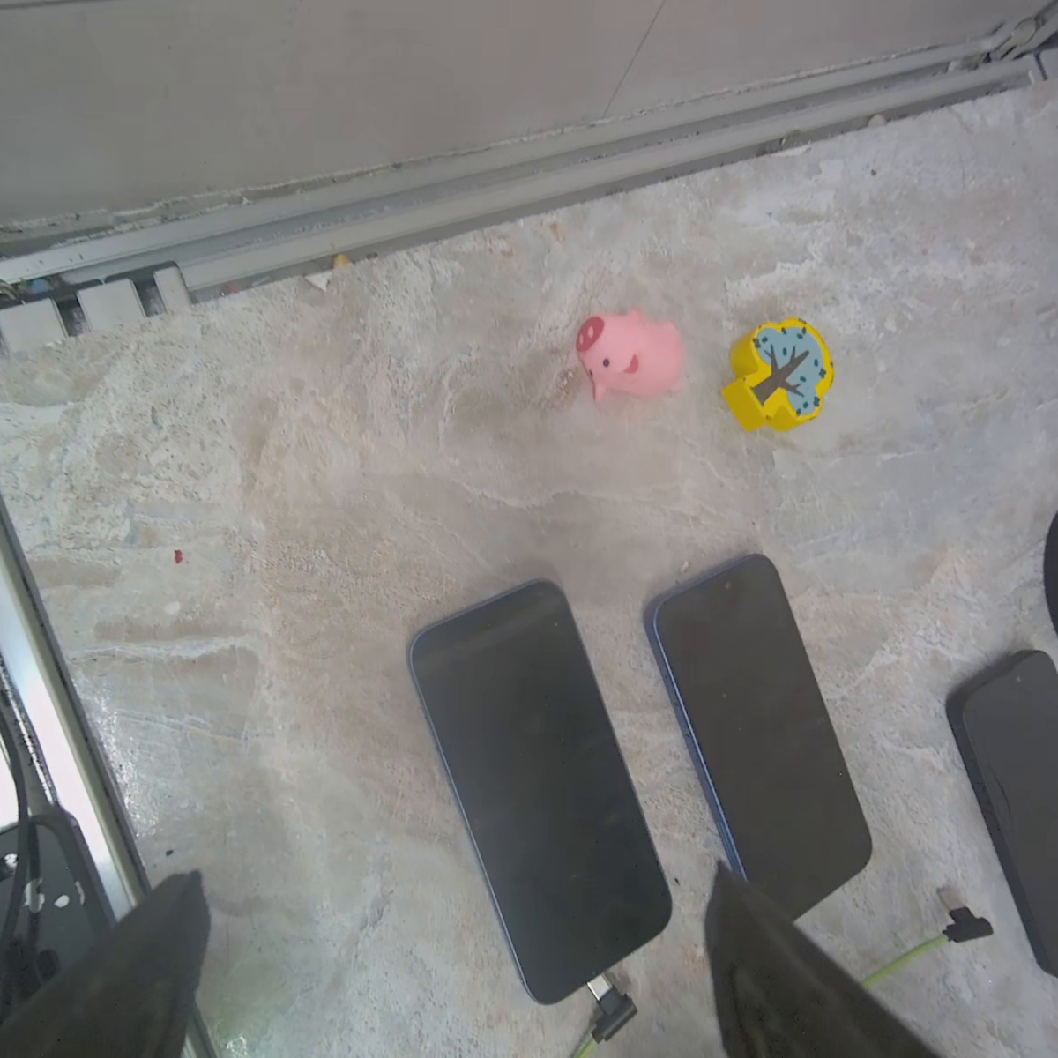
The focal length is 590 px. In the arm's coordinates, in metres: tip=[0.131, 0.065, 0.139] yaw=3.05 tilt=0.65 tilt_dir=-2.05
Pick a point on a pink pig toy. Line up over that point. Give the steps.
Pink pig toy: pixel (626, 346)
Spot straight below the gripper: (362, 742)
Error right in the picture ≈ 0.100 m
Error up in the picture ≈ 0.146 m
Picture right, in the arm's axes = (cos(yaw), sin(yaw)) = (cos(3.05), sin(3.05)) = (-0.996, 0.091)
Picture up, in the arm's axes = (-sin(yaw), cos(yaw)) = (-0.091, -0.996)
Move = error right × picture right + error up × picture up = 0.100 × (-0.996, 0.091) + 0.146 × (-0.091, -0.996) = (-0.113, -0.136) m
Goal = tip + move = (0.131, 0.065) + (-0.113, -0.136) = (0.018, -0.071) m
Length of the move = √((-0.113)² + (-0.136)²) = 0.177 m
Already lined up (within 0.02 m)? 0.177 ≥ 0.02, so no
